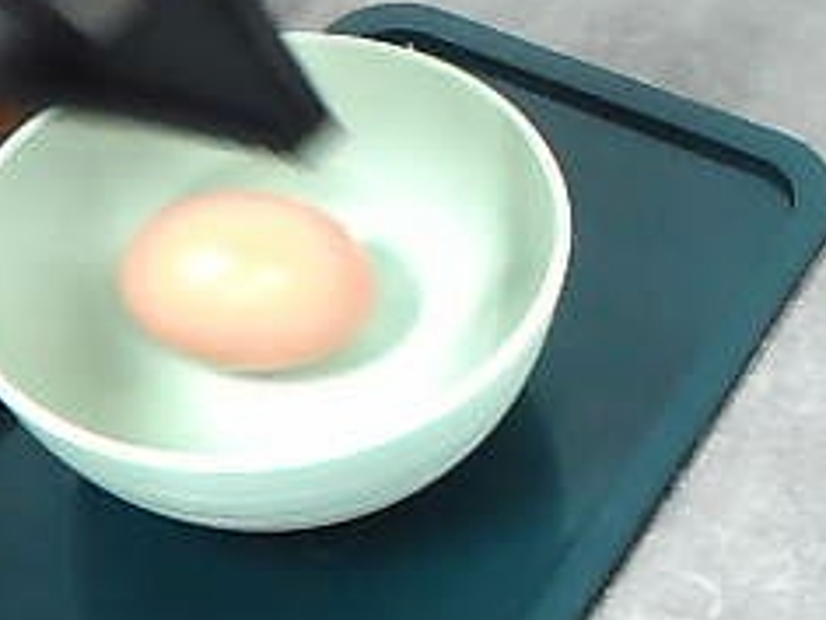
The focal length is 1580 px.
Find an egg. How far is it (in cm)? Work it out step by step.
Position in the image: (253, 285)
Endpoints: (120, 281), (372, 281)
Size in the image = 372 - 120 = 252 px
Actual size ≈ 5.9 cm
Depth = focal length × actual size / size in the image = 1580 × 5.9 / 252 = 37.0 cm
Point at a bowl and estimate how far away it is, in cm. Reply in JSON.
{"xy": [425, 166], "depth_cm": 38.4}
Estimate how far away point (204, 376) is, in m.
0.39
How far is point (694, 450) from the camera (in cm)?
39.1
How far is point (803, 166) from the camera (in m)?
0.44
